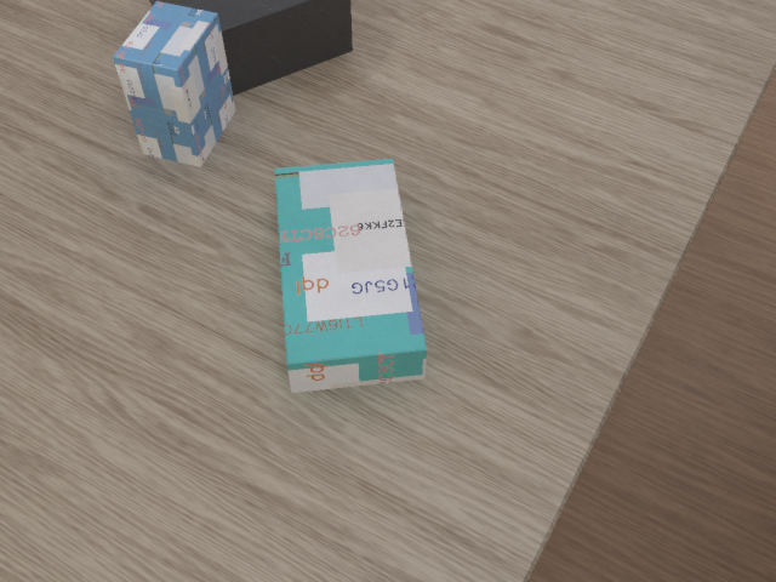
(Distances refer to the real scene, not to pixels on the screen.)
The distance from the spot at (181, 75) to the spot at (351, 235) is 15.1cm.
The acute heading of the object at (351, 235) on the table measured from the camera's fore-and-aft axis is 7°.
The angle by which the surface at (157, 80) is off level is 90°.
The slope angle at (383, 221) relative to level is 0°.
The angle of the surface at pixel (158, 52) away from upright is 90°.
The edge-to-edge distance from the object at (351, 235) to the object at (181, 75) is 6.7cm.
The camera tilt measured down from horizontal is 53°.
